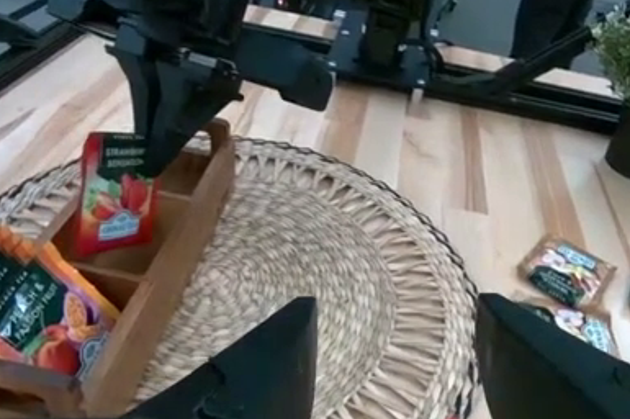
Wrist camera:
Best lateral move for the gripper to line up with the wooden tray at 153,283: left.
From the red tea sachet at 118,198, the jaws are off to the right as seen in the photo.
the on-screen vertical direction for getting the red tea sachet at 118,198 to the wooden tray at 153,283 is down
